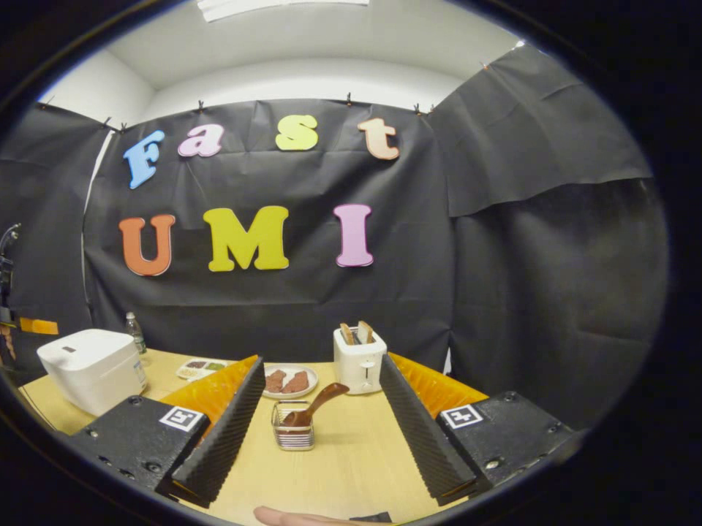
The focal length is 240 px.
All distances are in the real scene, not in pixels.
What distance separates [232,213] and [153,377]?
2.673 feet

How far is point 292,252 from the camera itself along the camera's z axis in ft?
3.237

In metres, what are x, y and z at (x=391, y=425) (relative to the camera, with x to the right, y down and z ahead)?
(0.113, 0.422, 0.413)

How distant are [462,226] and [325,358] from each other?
91.9cm

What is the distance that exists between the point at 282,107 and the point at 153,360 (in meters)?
1.481

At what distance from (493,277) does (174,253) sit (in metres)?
1.308

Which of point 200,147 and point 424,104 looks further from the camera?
point 424,104

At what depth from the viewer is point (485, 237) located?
32.39 inches

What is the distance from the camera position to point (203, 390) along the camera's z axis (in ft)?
0.275

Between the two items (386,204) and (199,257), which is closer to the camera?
(199,257)

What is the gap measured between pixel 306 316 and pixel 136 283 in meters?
0.813

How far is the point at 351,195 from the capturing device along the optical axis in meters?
1.023

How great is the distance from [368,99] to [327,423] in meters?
1.678

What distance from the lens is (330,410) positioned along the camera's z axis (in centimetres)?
48.5

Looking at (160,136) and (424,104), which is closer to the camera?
(160,136)

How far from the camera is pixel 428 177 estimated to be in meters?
1.041

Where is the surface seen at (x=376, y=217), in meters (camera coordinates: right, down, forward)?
(0.114, -0.226, 1.017)

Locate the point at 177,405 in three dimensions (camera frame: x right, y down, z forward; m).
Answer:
(-0.074, 0.073, 0.063)

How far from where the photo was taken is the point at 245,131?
0.896 m

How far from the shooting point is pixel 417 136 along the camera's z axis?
1050 millimetres

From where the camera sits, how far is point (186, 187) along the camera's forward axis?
80.2 cm
